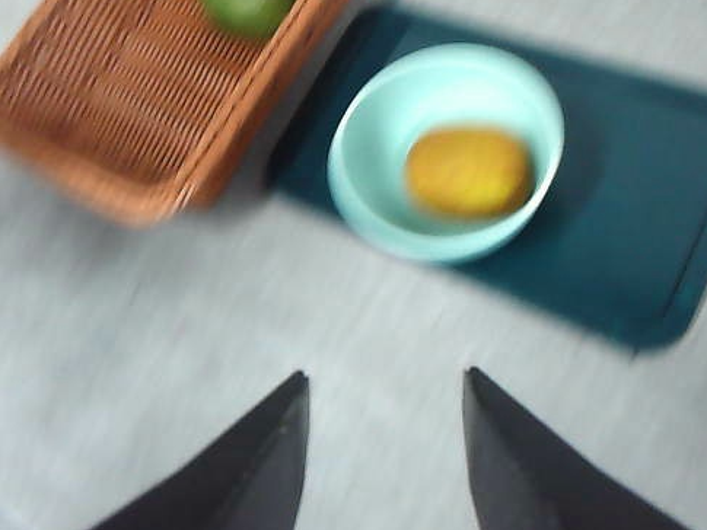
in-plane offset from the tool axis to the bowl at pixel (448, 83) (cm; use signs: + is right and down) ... (+4, -2)
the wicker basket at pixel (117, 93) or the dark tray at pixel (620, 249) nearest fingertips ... dark tray
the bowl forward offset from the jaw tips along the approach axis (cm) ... 28
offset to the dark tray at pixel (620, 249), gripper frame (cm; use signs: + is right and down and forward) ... (+13, +7, +23)
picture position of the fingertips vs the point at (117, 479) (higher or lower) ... higher
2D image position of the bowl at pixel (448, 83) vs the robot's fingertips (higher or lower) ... higher
